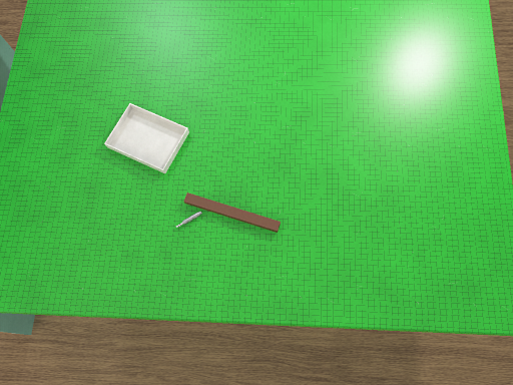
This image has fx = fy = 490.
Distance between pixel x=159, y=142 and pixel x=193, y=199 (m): 0.132
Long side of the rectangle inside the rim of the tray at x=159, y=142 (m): 0.119
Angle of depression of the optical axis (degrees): 70
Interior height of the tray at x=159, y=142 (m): 0.015
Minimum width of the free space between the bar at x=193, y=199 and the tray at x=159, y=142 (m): 0.059
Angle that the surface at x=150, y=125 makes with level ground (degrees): 0
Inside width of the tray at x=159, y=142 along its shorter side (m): 0.087
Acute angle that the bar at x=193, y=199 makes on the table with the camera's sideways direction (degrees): 19
